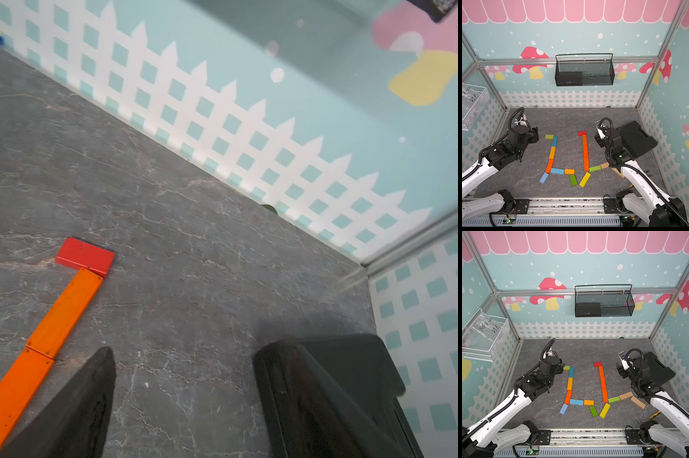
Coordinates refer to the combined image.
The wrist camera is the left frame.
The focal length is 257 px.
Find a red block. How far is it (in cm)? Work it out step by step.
Pixel: (86, 256)
Endpoints: (60, 249), (110, 266)
Size in pixels = sqrt((110 - 60)**2 + (266 - 249)**2) = 53 px
Real size ~ 6.3 cm
Distance = focal length * real size / size in pixels = 257 * 6.3 / 53 = 30.5 cm
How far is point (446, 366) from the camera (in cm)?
38.6
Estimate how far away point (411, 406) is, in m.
0.41
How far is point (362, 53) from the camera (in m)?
0.38
